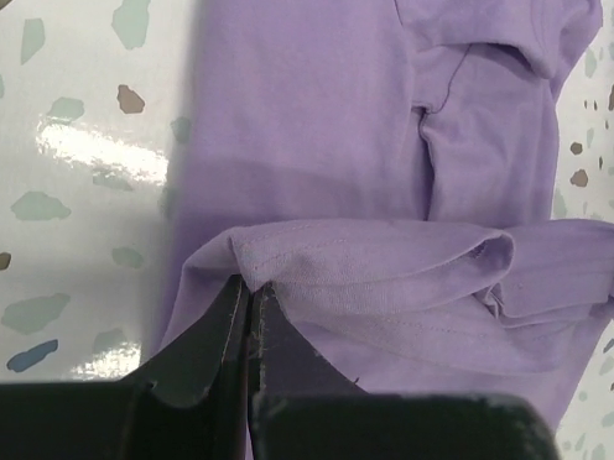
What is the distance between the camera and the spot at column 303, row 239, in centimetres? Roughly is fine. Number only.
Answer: 15
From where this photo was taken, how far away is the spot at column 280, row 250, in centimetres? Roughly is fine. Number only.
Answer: 15
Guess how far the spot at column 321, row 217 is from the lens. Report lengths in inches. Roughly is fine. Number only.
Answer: 8
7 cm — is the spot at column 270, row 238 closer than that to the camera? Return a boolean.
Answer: false
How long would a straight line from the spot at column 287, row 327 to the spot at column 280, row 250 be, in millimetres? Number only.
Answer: 45
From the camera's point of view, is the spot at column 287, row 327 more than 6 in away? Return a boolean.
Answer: false
